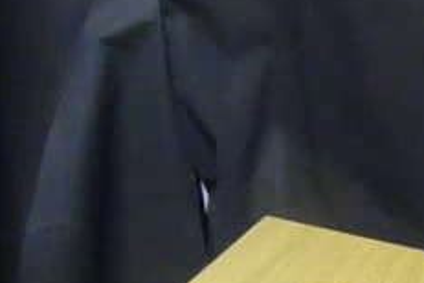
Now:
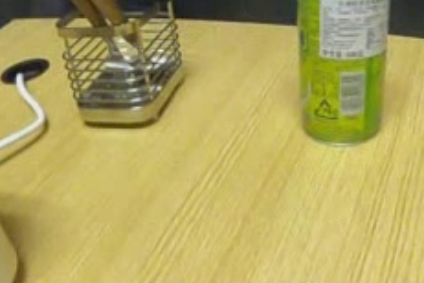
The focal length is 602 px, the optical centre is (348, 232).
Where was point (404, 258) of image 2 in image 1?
out of view
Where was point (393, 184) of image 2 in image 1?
out of view
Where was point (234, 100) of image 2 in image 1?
out of view
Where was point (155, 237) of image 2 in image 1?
out of view
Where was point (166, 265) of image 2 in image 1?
out of view
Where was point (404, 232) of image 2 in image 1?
out of view
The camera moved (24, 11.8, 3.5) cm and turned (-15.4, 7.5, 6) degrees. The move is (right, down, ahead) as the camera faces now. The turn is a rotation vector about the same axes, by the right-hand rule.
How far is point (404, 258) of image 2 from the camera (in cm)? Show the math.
In image 1: out of view, so can't triangulate
Depth ≈ 36.5 cm
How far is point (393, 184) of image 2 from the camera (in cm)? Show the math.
In image 1: out of view, so can't triangulate
Depth ≈ 42.1 cm
